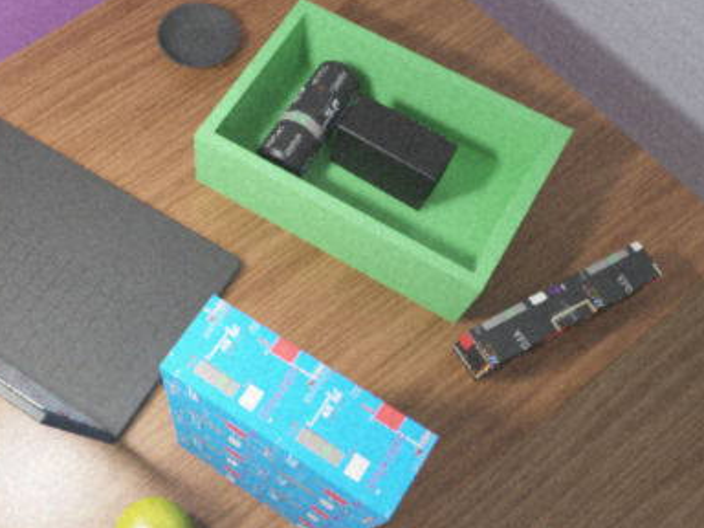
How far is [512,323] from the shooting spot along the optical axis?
68.7 centimetres

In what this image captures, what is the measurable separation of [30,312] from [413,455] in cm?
41.0

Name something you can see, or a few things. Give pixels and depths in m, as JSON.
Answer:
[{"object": "bowl", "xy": [197, 35], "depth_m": 0.831}, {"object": "can", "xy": [310, 118], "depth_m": 0.741}, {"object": "box", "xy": [556, 310], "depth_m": 0.701}]

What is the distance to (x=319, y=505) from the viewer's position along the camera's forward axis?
1.590 ft

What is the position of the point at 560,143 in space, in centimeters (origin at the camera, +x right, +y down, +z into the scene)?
(18.9, -10.9, 74.7)

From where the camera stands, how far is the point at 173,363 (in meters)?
0.427

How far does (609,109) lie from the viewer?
46.50 inches

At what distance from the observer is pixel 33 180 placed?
2.321ft

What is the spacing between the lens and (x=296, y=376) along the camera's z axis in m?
0.437

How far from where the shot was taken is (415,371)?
0.699 metres

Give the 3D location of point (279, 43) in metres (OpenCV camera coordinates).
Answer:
(-0.076, -0.220, 0.751)

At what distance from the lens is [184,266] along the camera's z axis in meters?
0.693
